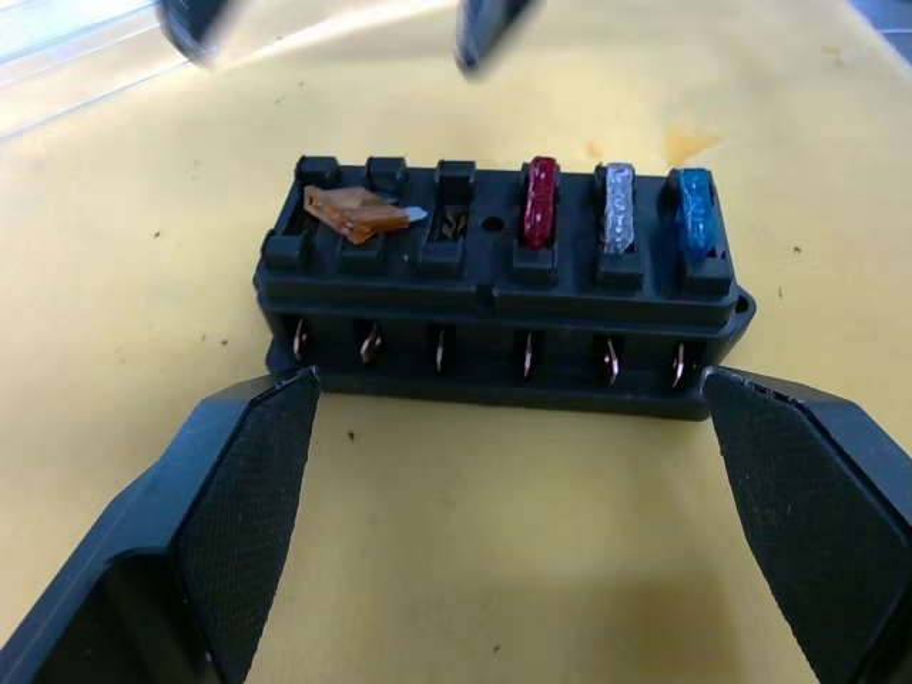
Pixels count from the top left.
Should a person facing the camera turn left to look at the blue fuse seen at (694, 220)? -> yes
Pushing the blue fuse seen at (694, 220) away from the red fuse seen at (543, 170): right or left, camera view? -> right
